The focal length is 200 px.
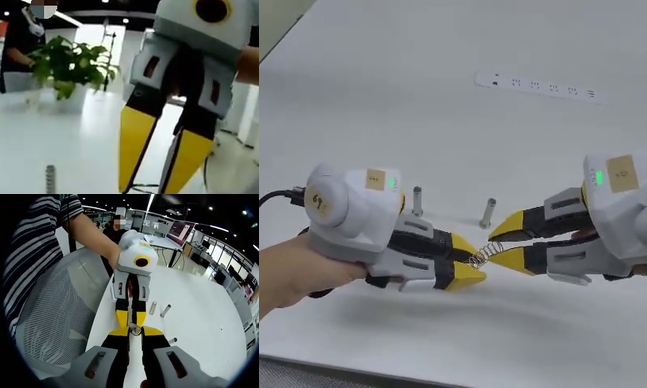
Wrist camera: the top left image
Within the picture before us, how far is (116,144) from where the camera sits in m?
0.513

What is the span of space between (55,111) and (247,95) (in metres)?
5.060

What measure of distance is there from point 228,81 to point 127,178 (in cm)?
11.0

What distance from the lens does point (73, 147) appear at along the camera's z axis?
0.442m

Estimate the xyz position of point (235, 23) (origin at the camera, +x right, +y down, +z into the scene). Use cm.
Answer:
(7.6, -6.0, 12.8)

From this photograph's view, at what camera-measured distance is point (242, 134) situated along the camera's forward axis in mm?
4333

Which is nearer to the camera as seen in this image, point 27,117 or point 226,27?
point 226,27

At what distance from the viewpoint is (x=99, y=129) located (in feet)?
2.080

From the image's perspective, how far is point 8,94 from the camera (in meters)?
1.177

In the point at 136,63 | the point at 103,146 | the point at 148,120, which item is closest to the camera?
the point at 148,120

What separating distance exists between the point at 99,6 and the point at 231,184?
4971 mm

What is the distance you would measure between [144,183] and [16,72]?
1296 millimetres

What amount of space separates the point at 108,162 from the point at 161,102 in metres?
0.301

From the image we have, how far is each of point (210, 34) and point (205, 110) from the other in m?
0.062

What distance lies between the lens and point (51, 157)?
1.208 ft

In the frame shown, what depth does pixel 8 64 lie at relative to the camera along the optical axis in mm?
1220

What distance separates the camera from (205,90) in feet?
0.446

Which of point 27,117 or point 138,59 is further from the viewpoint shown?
point 27,117

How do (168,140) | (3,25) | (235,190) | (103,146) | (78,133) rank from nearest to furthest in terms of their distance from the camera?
(103,146)
(78,133)
(168,140)
(235,190)
(3,25)

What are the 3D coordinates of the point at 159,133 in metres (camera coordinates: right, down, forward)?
(0.104, 0.128, 0.689)

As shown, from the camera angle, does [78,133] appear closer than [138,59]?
No

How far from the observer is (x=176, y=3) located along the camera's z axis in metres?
0.136

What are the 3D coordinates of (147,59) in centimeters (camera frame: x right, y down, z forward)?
(1.3, -2.8, 14.7)
